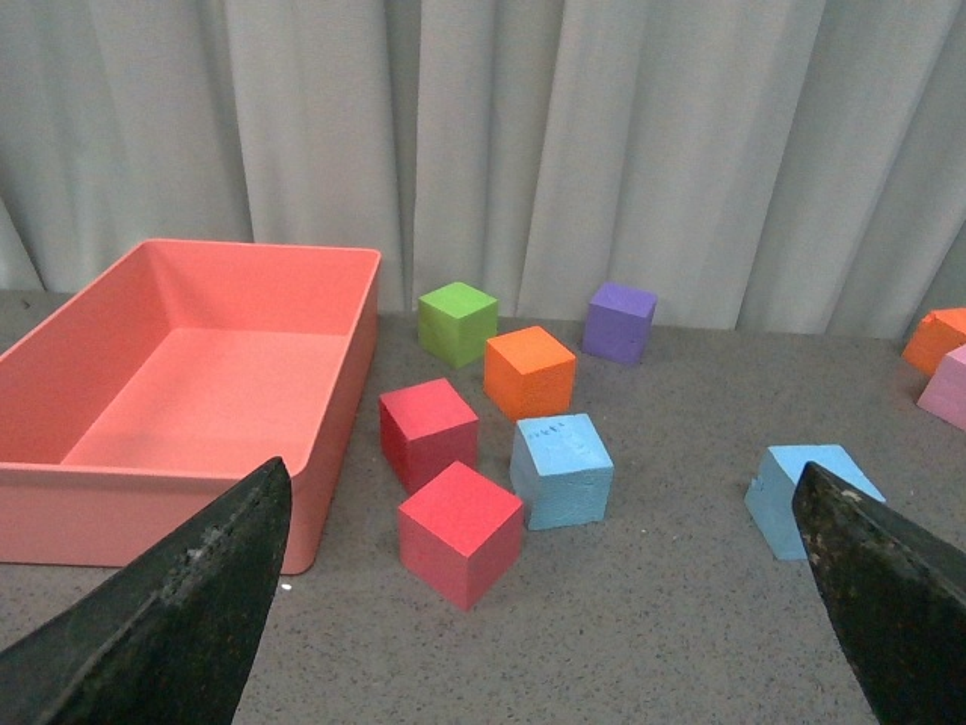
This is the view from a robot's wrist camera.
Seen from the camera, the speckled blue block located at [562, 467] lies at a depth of 0.425 meters.
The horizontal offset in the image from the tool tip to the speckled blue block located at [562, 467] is 0.046 meters right.
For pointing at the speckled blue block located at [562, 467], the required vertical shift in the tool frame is down.
